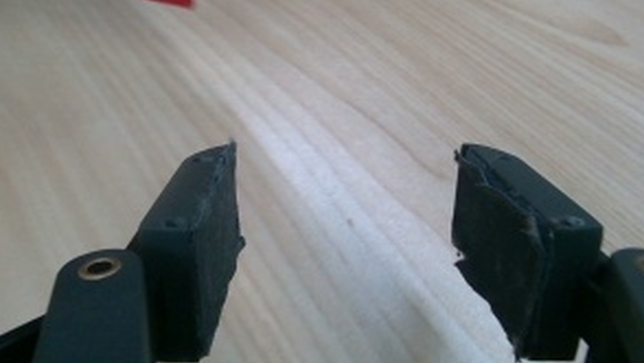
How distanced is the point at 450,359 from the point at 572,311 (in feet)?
0.207

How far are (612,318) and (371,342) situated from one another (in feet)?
0.254

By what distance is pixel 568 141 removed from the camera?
0.533 ft

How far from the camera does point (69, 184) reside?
16.6cm

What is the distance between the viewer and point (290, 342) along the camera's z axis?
137 mm

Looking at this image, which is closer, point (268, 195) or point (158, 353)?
point (158, 353)

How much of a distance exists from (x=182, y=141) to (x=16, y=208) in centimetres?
6.1

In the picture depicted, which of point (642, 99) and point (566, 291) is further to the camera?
point (642, 99)

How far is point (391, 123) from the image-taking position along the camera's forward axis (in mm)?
170

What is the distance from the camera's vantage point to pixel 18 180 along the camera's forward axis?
0.551 feet

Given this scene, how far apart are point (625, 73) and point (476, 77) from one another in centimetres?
5.4

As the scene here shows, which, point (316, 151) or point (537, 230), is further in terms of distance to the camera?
point (316, 151)

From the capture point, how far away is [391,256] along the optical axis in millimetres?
147

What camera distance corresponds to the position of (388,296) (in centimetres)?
14.1

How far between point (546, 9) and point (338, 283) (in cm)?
14.2

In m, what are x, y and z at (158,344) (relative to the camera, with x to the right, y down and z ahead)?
(-0.025, 0.025, 0.075)

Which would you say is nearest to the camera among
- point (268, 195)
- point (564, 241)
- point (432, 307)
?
point (564, 241)

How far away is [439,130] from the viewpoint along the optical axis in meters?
0.168

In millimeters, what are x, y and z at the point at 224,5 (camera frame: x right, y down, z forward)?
(-43, -78, 206)

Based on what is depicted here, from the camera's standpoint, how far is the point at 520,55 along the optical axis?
182 mm

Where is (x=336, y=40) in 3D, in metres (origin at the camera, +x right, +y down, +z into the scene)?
(0.006, -0.058, 0.192)

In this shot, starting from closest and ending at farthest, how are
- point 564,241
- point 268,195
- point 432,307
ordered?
1. point 564,241
2. point 432,307
3. point 268,195

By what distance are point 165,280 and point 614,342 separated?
6.4cm
